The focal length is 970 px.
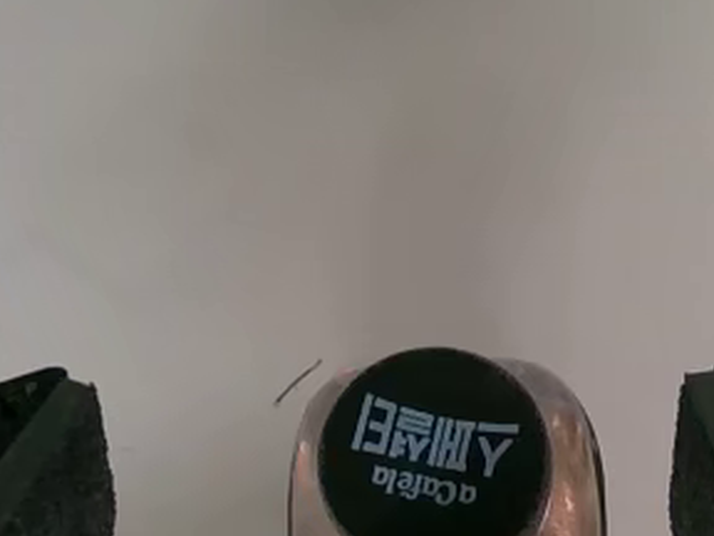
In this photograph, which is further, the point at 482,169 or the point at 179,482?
the point at 482,169

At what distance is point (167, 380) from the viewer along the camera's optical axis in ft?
1.135

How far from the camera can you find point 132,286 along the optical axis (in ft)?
1.187

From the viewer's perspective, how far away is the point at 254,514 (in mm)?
324

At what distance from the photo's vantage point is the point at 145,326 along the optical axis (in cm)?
35.5

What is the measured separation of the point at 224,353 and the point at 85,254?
0.067 m

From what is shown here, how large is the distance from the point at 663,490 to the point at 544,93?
0.158 m

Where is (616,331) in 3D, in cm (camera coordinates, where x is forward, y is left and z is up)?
(33.4, -9.2, -2.2)

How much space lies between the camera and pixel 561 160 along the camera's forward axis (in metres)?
0.363

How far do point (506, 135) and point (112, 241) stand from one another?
15.3 centimetres

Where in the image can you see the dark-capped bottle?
(445, 509)

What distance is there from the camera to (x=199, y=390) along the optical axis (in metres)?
0.343

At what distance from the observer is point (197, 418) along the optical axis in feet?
1.113

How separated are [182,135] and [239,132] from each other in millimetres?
22

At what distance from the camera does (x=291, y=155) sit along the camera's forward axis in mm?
376

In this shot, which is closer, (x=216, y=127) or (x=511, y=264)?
(x=511, y=264)

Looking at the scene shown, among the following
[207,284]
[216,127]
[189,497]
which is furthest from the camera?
[216,127]

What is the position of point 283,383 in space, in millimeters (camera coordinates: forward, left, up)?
(341, 25, -40)
